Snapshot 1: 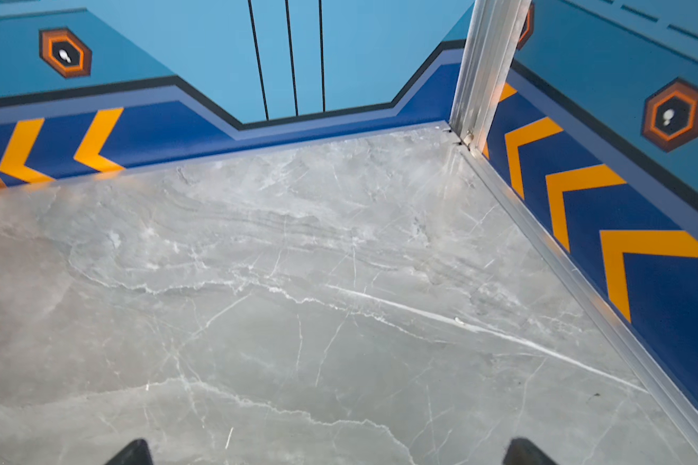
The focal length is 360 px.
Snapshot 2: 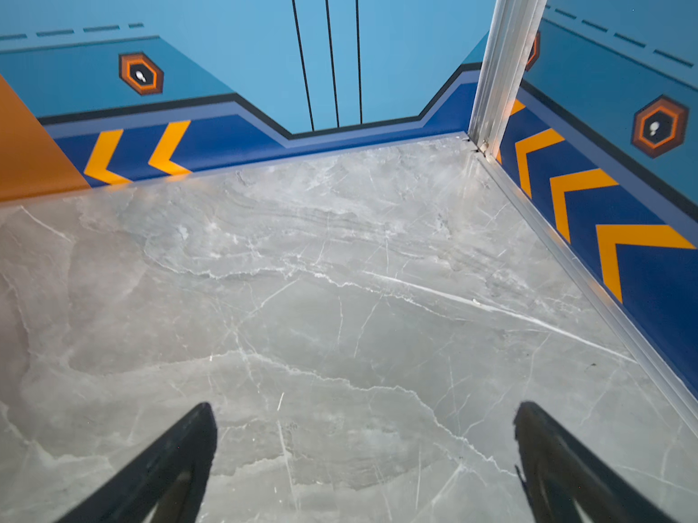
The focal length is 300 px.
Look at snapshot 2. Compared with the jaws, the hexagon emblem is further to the right in the image.
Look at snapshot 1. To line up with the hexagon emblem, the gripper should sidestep right.
